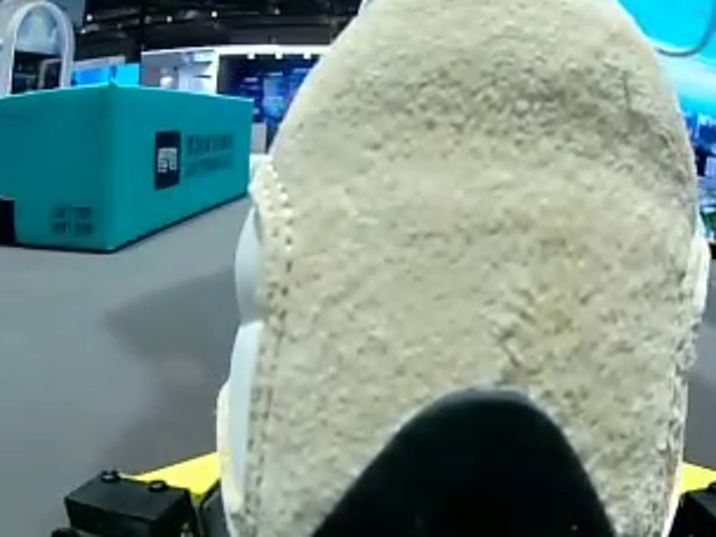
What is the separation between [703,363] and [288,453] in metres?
0.249

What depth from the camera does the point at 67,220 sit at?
387 millimetres

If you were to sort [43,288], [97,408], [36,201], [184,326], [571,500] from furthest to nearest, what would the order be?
[36,201] > [43,288] > [184,326] > [97,408] > [571,500]

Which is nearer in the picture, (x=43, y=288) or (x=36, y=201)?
(x=43, y=288)

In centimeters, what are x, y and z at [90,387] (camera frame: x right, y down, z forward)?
(-11.8, 4.9, 18.9)

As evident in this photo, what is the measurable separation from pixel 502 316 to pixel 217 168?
23.51 inches

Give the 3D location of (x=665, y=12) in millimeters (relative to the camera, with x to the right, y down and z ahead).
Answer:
(1427, -1283, 1858)

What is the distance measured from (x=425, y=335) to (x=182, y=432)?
0.467 ft

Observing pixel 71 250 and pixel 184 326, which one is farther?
pixel 71 250

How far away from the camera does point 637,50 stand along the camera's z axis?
0.055 metres

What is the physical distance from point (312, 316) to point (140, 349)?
20.2 centimetres

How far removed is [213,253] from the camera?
40.6 centimetres

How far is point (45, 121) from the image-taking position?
0.365 metres

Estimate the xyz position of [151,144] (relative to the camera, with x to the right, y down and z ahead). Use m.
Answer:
(-0.199, -0.114, 0.435)

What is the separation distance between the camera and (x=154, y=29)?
16.988 feet

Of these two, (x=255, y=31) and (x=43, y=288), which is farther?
(x=255, y=31)

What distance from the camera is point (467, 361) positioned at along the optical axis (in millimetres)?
53

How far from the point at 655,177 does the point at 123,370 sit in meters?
0.218

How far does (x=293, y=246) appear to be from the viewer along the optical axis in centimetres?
6.0

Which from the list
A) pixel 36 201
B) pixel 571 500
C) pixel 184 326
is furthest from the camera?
pixel 36 201

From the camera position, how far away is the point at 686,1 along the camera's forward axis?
183.2 cm

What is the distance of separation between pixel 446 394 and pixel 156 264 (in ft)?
1.170

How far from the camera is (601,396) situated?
51 millimetres
